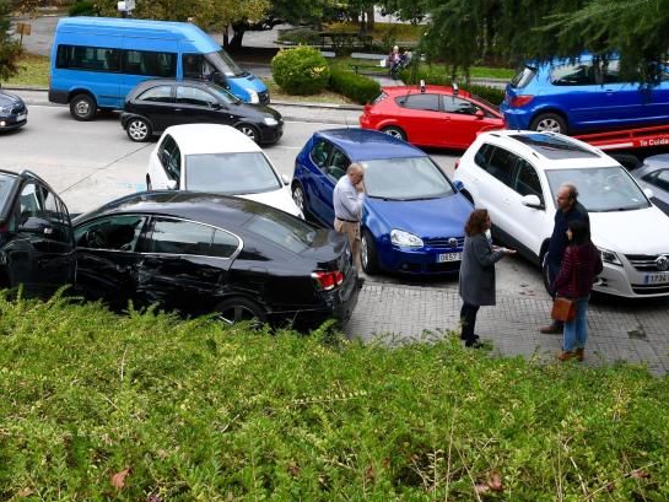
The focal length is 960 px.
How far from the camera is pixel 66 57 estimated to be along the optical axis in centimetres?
2361

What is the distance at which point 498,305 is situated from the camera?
41.0ft

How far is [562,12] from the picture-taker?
28.7 feet

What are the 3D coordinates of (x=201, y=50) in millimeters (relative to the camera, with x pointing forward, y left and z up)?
(23849, 3333, 5038)

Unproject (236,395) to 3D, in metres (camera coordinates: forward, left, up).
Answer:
(4.62, 0.47, -0.69)

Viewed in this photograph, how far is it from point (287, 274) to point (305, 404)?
4903 mm

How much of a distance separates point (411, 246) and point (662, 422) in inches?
323

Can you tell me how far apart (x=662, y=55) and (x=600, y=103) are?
14.4 m

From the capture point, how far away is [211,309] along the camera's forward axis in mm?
9613

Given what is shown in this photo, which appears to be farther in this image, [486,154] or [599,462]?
[486,154]

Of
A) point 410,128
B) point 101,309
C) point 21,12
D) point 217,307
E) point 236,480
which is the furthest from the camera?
point 21,12

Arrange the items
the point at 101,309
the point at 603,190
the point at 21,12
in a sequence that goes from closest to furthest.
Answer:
the point at 101,309
the point at 603,190
the point at 21,12

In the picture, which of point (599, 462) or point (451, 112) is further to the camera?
point (451, 112)

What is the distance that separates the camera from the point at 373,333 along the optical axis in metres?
11.0

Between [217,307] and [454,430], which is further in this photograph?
[217,307]

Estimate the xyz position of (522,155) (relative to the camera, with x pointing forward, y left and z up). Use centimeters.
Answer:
(1397, -267, 138)

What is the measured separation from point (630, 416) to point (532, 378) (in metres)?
1.17

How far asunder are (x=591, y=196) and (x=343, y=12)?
111 feet

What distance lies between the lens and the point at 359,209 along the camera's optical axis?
12.3m

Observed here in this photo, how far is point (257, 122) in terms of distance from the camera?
21447 mm

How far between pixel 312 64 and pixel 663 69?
20.8 m

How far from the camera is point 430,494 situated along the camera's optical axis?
3.73 meters

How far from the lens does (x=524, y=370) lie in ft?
20.6
